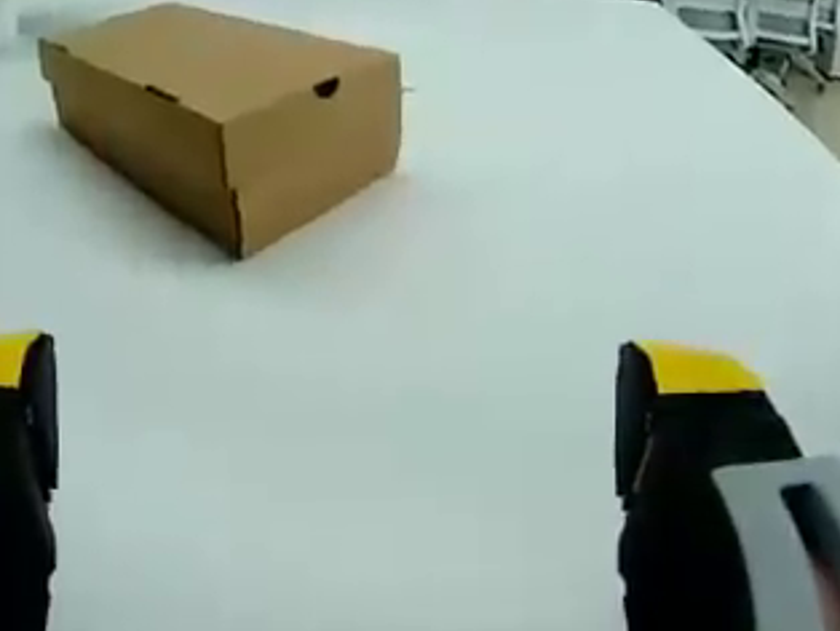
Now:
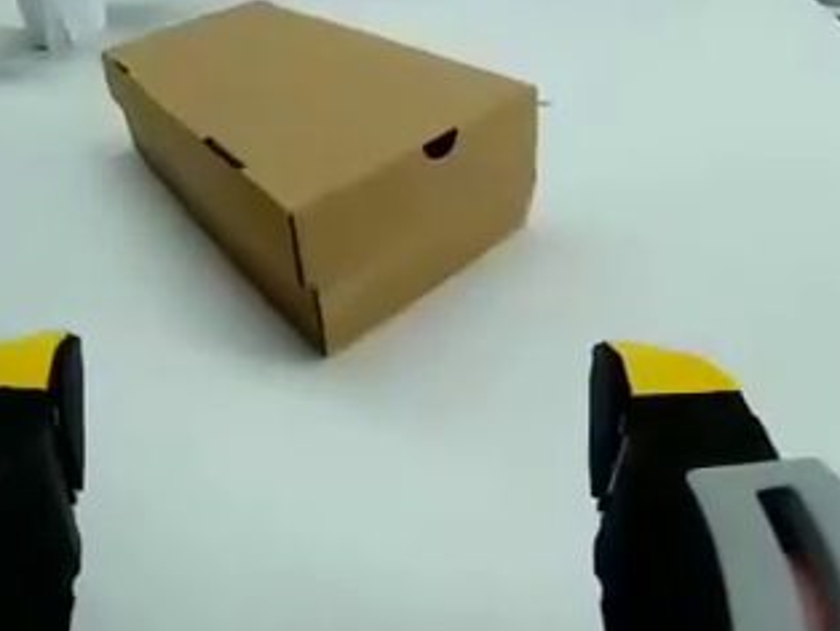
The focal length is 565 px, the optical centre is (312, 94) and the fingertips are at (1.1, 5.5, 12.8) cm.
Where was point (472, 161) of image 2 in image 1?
[349, 108]
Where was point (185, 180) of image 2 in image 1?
[115, 131]
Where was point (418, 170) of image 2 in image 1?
[310, 104]
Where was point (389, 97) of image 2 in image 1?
[287, 60]
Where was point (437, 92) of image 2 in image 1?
[324, 58]
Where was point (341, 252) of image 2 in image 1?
[253, 163]
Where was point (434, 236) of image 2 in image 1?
[321, 171]
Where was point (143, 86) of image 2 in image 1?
[81, 58]
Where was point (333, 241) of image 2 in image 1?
[247, 152]
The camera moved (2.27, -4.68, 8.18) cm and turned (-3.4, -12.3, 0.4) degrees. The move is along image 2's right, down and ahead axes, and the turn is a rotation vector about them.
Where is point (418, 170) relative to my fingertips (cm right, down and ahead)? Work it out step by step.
Same point in image 1: (310, 104)
Lens distortion: small
Corrected for the turn = (310, 104) rotated by (3.4, 12.3, -0.4) degrees = (433, 70)
Shift in y = 70 - 170 = -100 px
Pixels from centre = 70 - 94 = -24 px
Depth = (focal length * move down - pixels from centre * move ahead) / shift = (565 * (-4.68) - (-24) * 8.18) / (-100) = (-2644.2 - (-196.32)) / (-100) = -2447.88 / (-100) = 24.5 cm
Right of the camera = (x - centre x) * depth / focal length = (418 - 312) * 24.5 / 565 = 4.6 cm
Down from the camera = (y - centre y) * depth / focal length = (170 - 94) * 24.5 / 565 = 3.3 cm
From the fingertips = (right, down, depth) - fingertips = (4.6, 3.3, 24.5) - (1.1, 5.5, 12.8) = (3.5, -2.2, 11.7) cm
Would the fingertips close on that exact spot? no
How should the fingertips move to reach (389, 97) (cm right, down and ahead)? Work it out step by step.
Same point in image 1: (287, 60)
Lens distortion: small
Corrected for the turn = (287, 60) rotated by (3.4, 12.3, -0.4) degrees = (409, 25)
Shift in y = 25 - 97 = -72 px
Pixels from centre = 25 - 94 = -69 px
Depth = (focal length * move down - pixels from centre * move ahead) / shift = (565 * (-4.68) - (-69) * 8.18) / (-72) = (-2644.2 - (-564.42)) / (-72) = -2079.78 / (-72) = 28.9 cm
Right of the camera = (x - centre x) * depth / focal length = (389 - 312) * 28.9 / 565 = 3.9 cm
Down from the camera = (y - centre y) * depth / focal length = (97 - 94) * 28.9 / 565 = 0.2 cm
From the fingertips = (right, down, depth) - fingertips = (3.9, 0.2, 28.9) - (1.1, 5.5, 12.8) = (2.8, -5.3, 16.1) cm
Would the fingertips close on that exact spot? no
